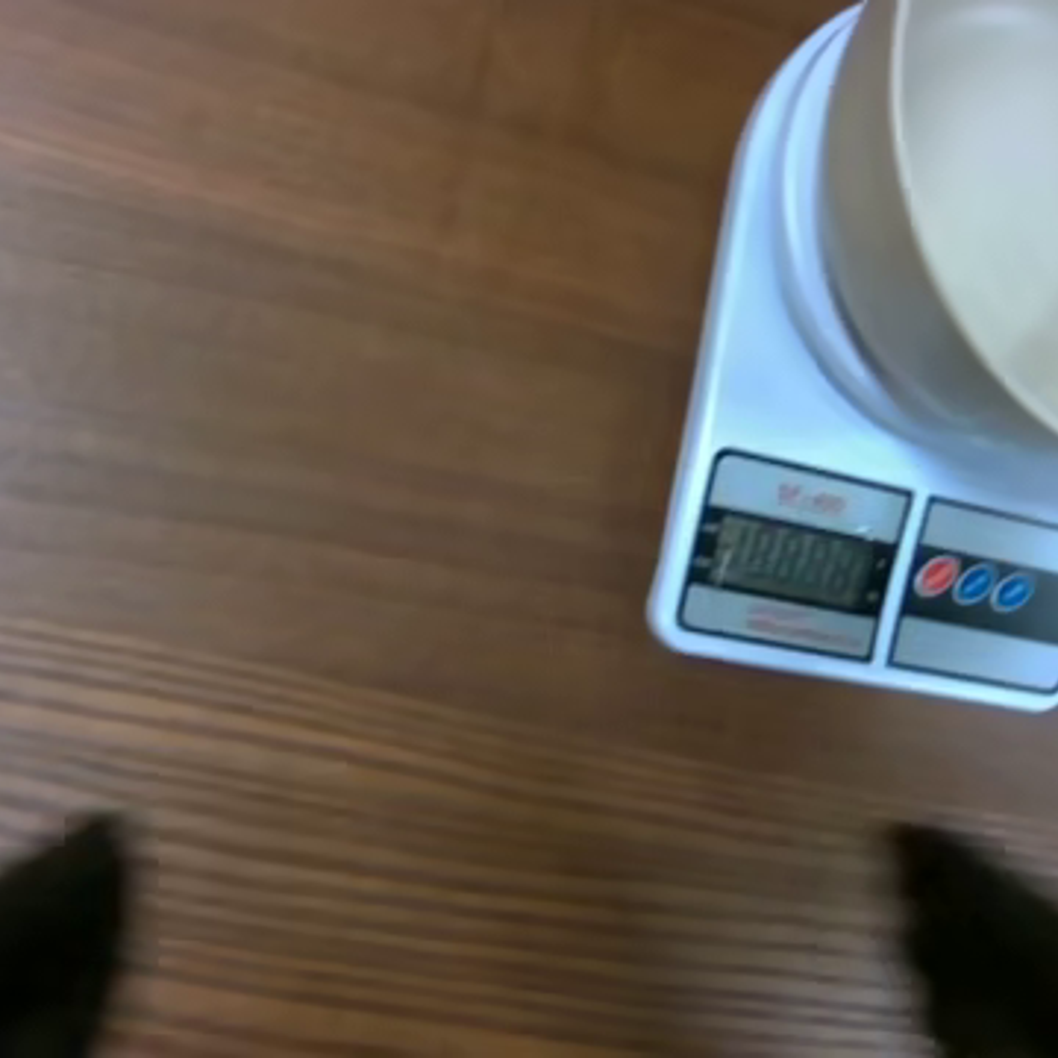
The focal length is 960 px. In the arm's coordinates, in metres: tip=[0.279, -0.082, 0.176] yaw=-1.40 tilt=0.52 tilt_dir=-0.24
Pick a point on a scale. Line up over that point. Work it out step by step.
Scale: at (874, 574)
Going straight down, the gripper lands at: (386, 657)
Error right in the picture ≈ 0.147 m
Error up in the picture ≈ 0.025 m
Picture right, in the arm's axes = (cos(yaw), sin(yaw)) = (cos(-1.40), sin(-1.40)) = (0.170, -0.985)
Picture up, in the arm's axes = (-sin(yaw), cos(yaw)) = (0.985, 0.170)
Move = error right · picture right + error up · picture up = 0.147 · (0.170, -0.985) + 0.025 · (0.985, 0.170) = (0.050, -0.141) m
Target = tip + move = (0.279, -0.082) + (0.050, -0.141) = (0.329, -0.223) m
Distance to move = √(0.050² + (-0.141)²) = 0.150 m
Lined up already (within 0.02 m)? 0.150 ≥ 0.02, so no
